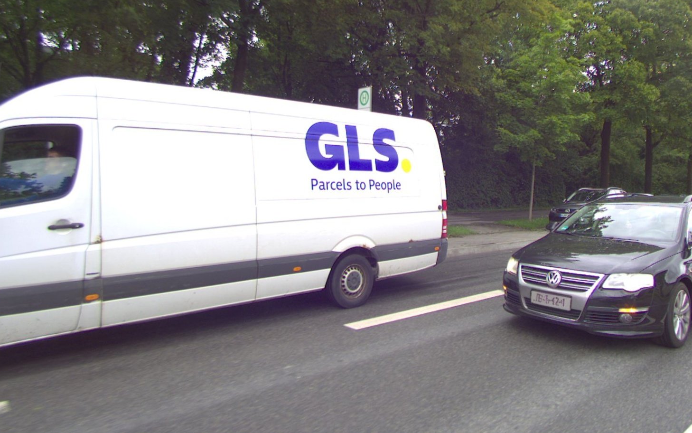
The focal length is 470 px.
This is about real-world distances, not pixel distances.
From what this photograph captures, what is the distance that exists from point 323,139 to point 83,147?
2587 mm

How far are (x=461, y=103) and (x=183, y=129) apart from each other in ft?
52.0

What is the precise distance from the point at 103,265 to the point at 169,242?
59 cm

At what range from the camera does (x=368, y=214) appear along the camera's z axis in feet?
20.6

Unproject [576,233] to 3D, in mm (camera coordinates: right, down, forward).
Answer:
(2769, 202, 5514)

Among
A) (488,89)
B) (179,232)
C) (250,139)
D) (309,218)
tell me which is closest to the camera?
(179,232)

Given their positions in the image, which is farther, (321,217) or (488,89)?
(488,89)

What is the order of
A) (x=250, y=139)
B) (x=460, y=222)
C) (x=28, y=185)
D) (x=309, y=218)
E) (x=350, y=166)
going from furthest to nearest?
(x=460, y=222) → (x=350, y=166) → (x=309, y=218) → (x=250, y=139) → (x=28, y=185)

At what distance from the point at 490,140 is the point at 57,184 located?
24.8 meters

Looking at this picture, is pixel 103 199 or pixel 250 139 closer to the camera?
pixel 103 199

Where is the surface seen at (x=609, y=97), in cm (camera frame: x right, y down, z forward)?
(1436, -621, 2449)

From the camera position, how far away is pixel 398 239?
21.8 feet

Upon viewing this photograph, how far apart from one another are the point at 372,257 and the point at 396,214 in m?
0.76

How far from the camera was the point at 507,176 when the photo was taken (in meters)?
28.5

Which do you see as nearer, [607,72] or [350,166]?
[350,166]

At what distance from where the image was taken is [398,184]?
6.69 m

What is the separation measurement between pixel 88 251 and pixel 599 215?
6.41 m

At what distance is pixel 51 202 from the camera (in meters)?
4.16

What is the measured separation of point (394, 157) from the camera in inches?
261

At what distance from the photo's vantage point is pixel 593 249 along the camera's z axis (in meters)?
4.79

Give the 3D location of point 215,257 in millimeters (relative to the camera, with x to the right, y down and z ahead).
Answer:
(-1348, 409, 5044)

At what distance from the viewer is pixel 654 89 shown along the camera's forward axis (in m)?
19.5

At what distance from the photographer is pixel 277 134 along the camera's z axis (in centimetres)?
554
